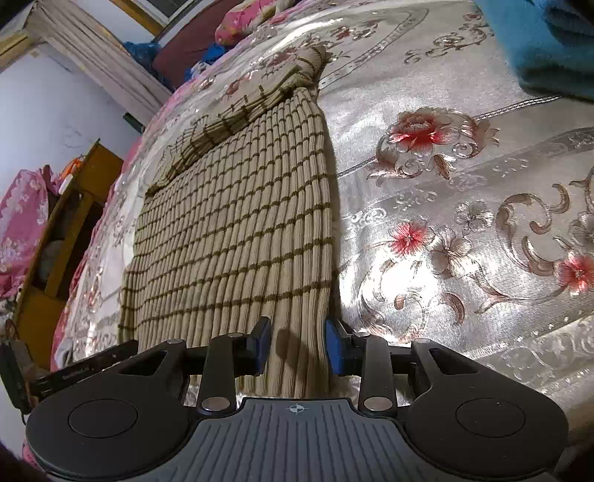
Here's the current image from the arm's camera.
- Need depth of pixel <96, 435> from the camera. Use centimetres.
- 3.8 cm
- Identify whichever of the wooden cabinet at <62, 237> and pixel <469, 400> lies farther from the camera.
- the wooden cabinet at <62, 237>
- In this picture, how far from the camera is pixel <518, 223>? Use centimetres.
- 11.7 cm
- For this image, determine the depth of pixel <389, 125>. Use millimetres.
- 201 mm
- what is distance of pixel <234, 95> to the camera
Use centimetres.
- 45.3 cm
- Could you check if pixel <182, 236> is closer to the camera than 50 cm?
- yes
